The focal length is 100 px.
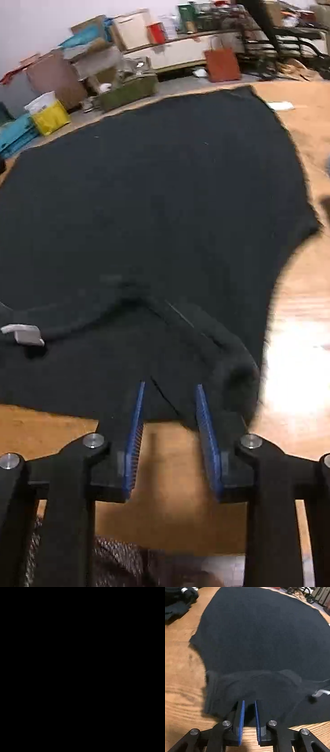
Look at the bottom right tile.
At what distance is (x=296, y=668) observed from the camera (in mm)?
140

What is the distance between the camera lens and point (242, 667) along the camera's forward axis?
0.412 ft

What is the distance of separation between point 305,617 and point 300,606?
2.63 inches

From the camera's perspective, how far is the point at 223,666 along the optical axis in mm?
122

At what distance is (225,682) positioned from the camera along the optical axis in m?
0.113

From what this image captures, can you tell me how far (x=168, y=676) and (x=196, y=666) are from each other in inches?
1.77

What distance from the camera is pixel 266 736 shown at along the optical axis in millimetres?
59

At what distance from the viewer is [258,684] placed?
11.9cm

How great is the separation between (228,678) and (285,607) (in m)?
0.227

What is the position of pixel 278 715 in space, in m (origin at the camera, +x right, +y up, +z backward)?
(0.037, -0.054, -0.110)

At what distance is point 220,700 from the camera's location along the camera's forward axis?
0.344ft

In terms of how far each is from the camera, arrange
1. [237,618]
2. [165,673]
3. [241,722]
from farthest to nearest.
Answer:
[237,618], [165,673], [241,722]

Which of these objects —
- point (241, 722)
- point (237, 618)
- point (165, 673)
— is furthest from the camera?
point (237, 618)

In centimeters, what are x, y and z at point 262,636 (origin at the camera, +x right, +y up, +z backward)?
(2.3, 5.0, -15.3)

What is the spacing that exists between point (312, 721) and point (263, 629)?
16.0 centimetres

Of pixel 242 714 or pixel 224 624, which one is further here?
pixel 224 624

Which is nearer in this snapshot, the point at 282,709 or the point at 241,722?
the point at 241,722

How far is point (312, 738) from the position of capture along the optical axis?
0.047m

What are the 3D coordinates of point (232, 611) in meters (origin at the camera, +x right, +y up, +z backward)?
(-0.027, 0.109, -0.169)

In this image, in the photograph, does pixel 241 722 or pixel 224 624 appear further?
pixel 224 624

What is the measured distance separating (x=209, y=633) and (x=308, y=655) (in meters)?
0.165

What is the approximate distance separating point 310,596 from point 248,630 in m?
2.226

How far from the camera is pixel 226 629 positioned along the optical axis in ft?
0.478
